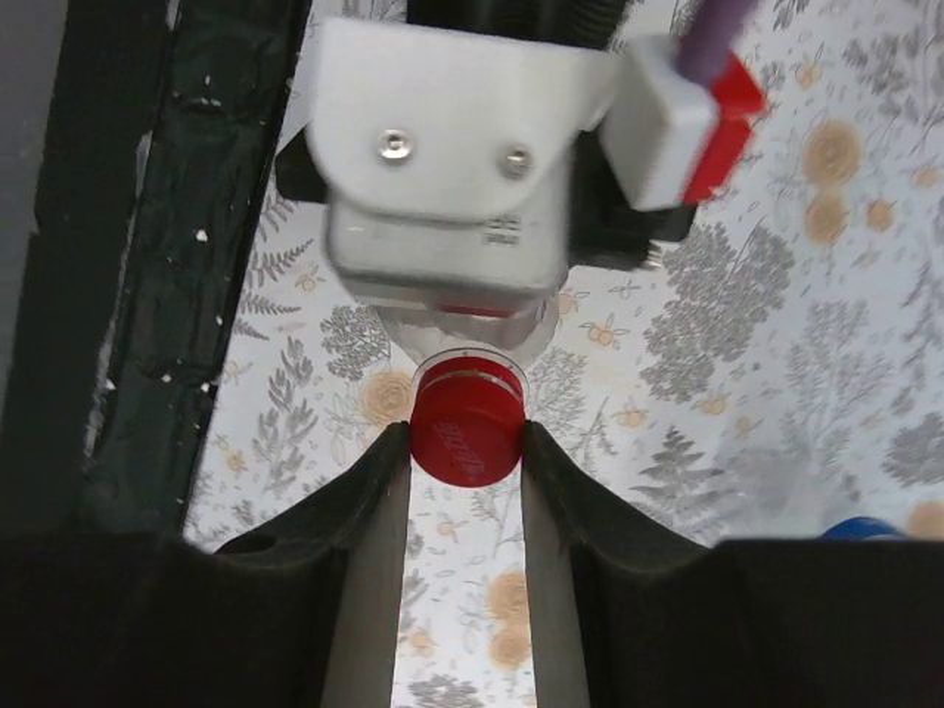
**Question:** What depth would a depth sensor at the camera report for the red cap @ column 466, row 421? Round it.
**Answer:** 13 cm.

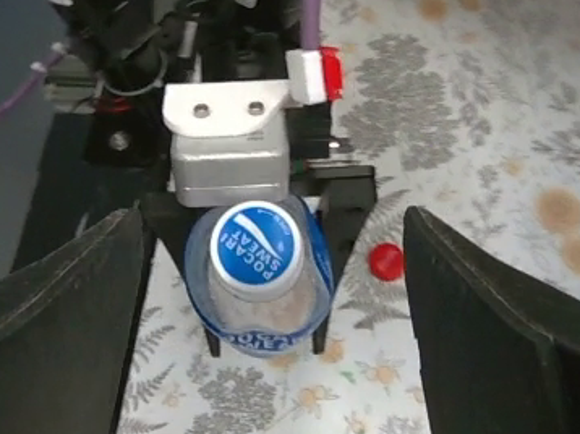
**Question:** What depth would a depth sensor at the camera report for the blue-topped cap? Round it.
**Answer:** 20 cm.

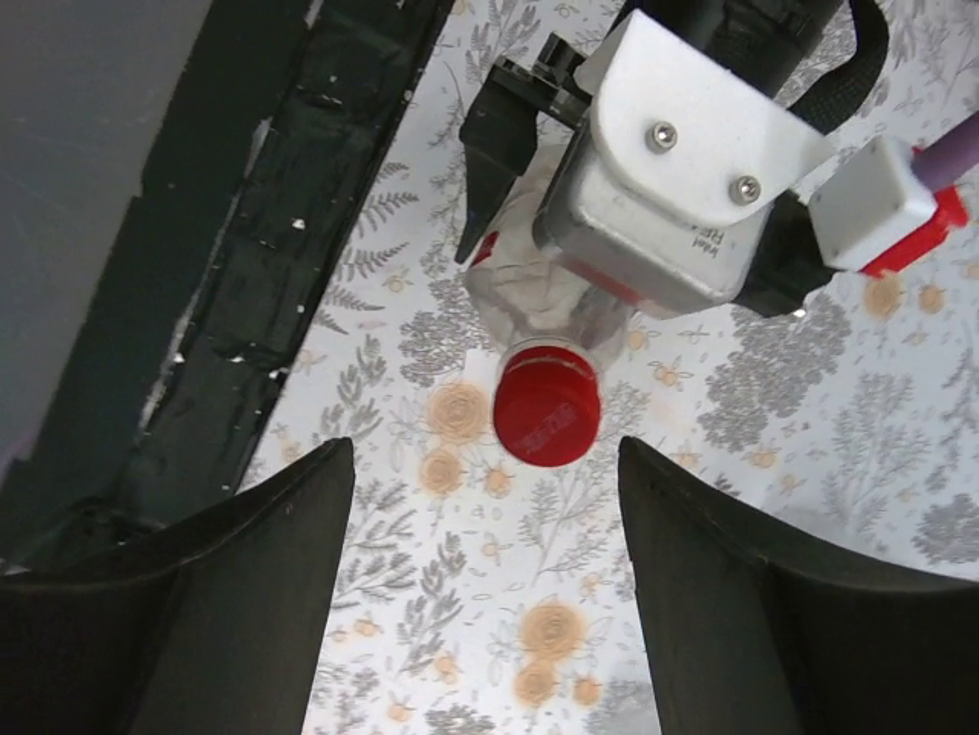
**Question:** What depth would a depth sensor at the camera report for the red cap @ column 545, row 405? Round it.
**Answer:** 16 cm.

